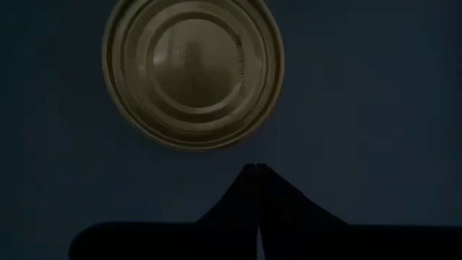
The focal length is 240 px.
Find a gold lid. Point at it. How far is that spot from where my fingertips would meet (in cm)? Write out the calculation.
Where the fingertips would meet: pixel (255, 171), depth: about 10.9 cm
Gold lid: pixel (193, 72), depth: about 14.1 cm
Forward = object depth - fingertip depth = 14.1 - 10.9 = 3.2 cm
Right of the fingertips: about -3.4 cm
Down from the fingertips: about -5.4 cm
Distance = sqrt(forward^2 + right^2 + down^2) = sqrt(3.2^2 + (-3.4)^2 + (-5.4)^2) = 7.1 cm
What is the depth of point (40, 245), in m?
0.14
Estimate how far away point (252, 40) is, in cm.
14.1
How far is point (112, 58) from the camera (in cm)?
13.0
